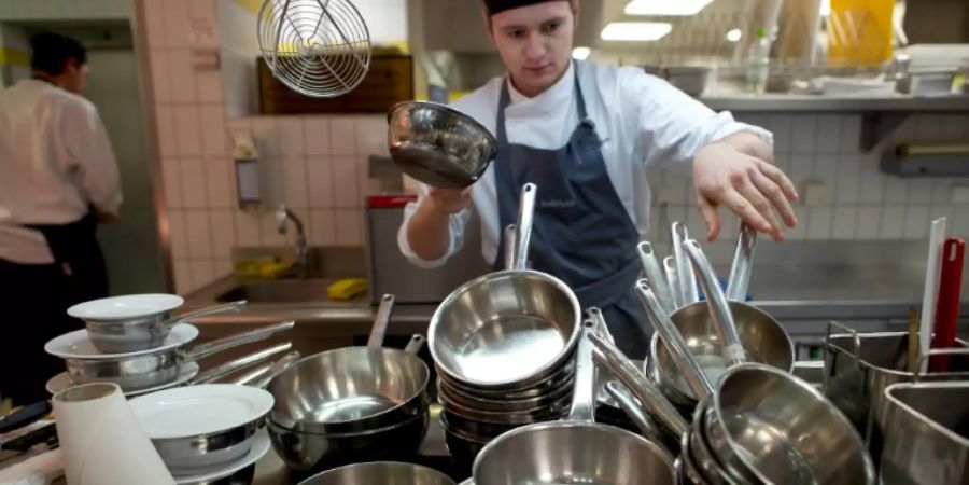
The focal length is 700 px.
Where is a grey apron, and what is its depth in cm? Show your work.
Location: (576, 222)
Edges: (505, 82), (643, 356)
Apparent size = sqrt((643 - 505)^2 + (356 - 82)^2) = 307 px
Real size ≈ 70.4 cm
Depth = focal length * real size / apparent size = 700 * 70.4 / 307 = 160.5 cm
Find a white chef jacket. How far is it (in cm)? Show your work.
Location: (620, 126)
Edges: (404, 210), (769, 133)
Apparent size = sqrt((769 - 404)^2 + (210 - 133)^2) = 373 px
Real size ≈ 85.7 cm
Depth = focal length * real size / apparent size = 700 * 85.7 / 373 = 160.8 cm
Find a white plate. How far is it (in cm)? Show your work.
Location: (90, 351)
Edges: (44, 349), (197, 335)
Apparent size = sqrt((197 - 44)^2 + (349 - 335)^2) = 154 px
Real size ≈ 21.4 cm
Depth = focal length * real size / apparent size = 700 * 21.4 / 154 = 97.3 cm
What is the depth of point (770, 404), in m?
0.762
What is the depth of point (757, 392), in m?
0.758
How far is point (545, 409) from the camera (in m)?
0.861
